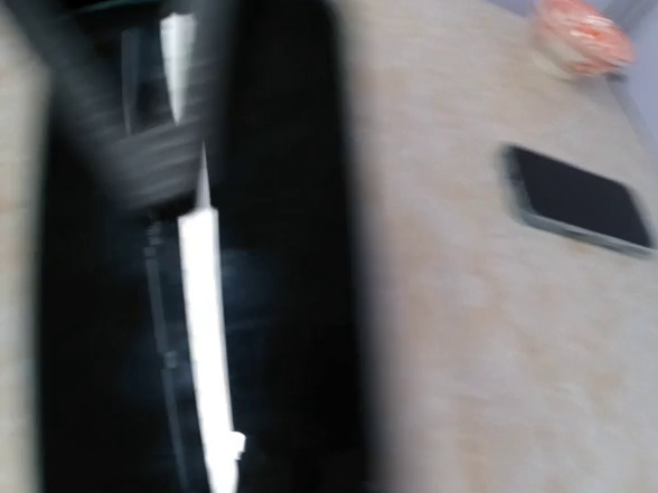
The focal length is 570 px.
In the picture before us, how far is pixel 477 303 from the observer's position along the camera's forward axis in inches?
12.62

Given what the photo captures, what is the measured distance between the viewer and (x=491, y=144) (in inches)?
16.67

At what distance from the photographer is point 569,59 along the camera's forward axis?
518 millimetres

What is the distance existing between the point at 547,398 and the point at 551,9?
38.3 centimetres

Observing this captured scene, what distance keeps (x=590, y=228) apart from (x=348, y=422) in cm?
25.4

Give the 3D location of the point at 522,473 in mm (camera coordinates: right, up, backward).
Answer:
(97, -114, -267)

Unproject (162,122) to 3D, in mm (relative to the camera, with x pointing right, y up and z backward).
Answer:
(-32, 24, -106)

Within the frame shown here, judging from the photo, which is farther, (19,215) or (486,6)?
(486,6)

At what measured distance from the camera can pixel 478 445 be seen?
0.267 m

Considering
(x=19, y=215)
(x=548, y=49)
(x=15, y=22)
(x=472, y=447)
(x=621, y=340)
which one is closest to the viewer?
(x=15, y=22)

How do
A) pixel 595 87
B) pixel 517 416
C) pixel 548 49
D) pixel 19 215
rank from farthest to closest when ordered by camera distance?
pixel 595 87 > pixel 548 49 > pixel 517 416 > pixel 19 215

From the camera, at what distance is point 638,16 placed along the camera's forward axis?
62.2cm

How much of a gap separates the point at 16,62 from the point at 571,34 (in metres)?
0.461

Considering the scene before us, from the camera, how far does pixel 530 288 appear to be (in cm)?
34.7

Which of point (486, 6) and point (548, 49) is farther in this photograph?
point (486, 6)

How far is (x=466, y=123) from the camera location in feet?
1.395

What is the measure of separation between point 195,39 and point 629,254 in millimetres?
412

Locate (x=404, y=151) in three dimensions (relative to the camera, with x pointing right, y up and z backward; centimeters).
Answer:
(5.0, 6.3, -37.3)

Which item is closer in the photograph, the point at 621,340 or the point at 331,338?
the point at 331,338

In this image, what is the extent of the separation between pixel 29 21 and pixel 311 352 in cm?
19.0

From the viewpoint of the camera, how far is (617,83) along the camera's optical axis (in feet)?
2.064

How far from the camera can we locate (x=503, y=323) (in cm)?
32.0
